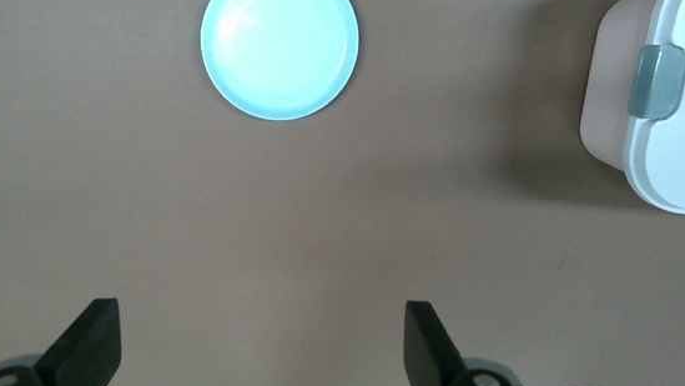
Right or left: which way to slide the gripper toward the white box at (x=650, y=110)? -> Right
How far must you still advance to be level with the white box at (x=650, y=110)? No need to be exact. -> 27cm
